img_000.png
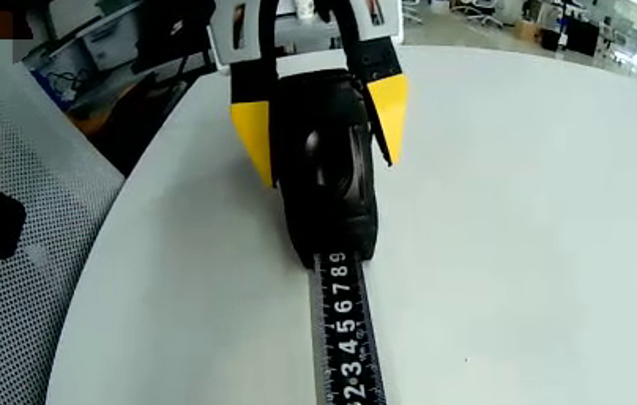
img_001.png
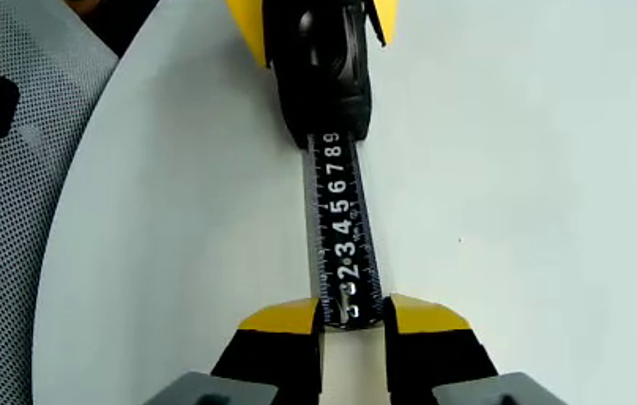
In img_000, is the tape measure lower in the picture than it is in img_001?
Yes.
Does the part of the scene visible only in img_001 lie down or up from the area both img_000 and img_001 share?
Down.
